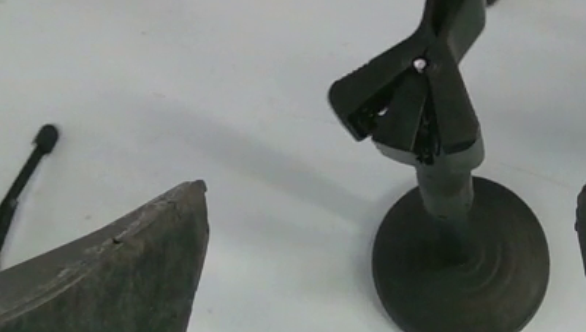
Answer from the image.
What's the camera depth reading for the point at (154, 100) (cm)? Digits only.
=> 51.3
If I drew a straight line from the point at (545, 41) to the point at (446, 164), how long would it be (cm)? Digits only.
=> 28.8
Depth reading at the point at (298, 202) (cm)? Digits only.
=> 44.0
Find the distance between the point at (545, 41) and the camera. Use cm. Digits only.
=> 43.6
Is the point at (425, 94) more in the foreground than the point at (133, 192)? (yes/no)
=> yes
What depth would a depth sensor at the camera report for the point at (446, 164) (cm)? Digits only.
=> 20.0
depth of the point at (386, 72)
Use cm. Digits only.
=> 20.0
Based on this photo, what's the distance between the point at (298, 202) and the point at (386, 72) (cm)? Digits only.
=> 24.7
